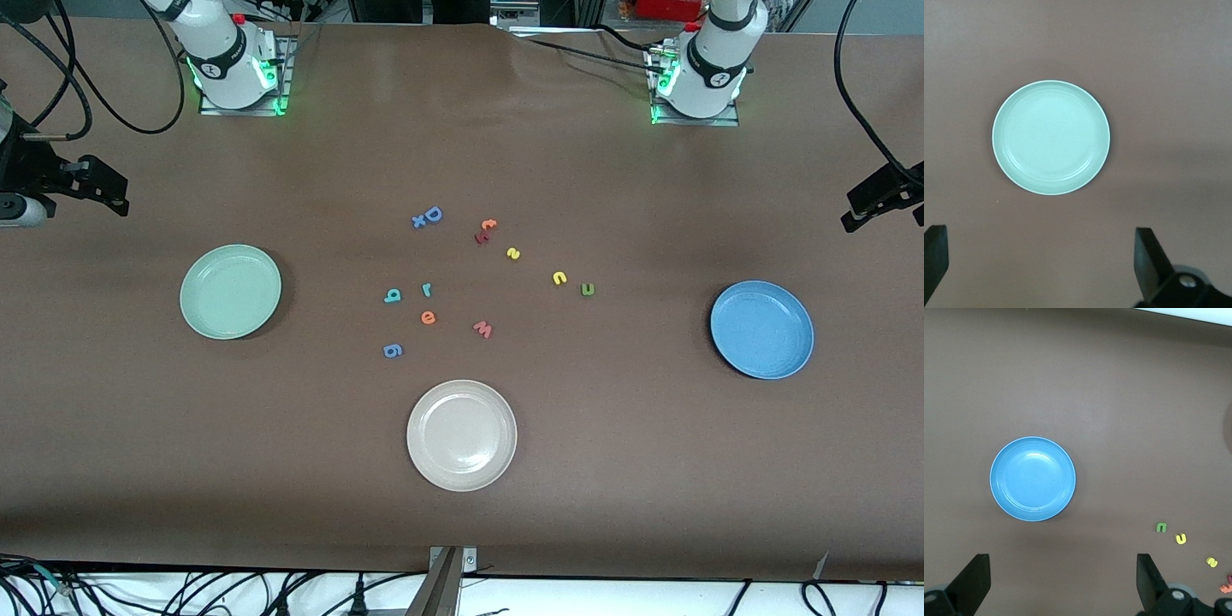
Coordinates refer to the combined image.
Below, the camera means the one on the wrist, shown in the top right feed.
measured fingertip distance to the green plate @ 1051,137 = 15.6 inches
